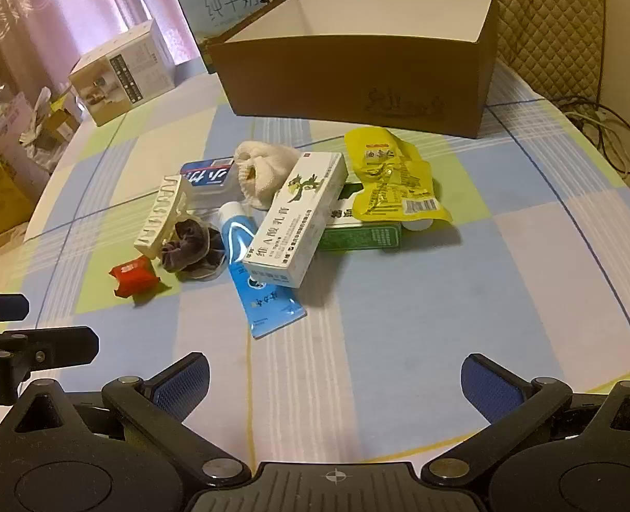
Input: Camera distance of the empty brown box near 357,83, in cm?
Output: 39.9
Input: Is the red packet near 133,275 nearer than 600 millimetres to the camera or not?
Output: yes
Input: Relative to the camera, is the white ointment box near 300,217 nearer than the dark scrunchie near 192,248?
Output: yes
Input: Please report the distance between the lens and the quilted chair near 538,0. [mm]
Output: 619
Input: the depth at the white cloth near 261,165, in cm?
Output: 35.3
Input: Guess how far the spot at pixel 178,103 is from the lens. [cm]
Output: 62.0
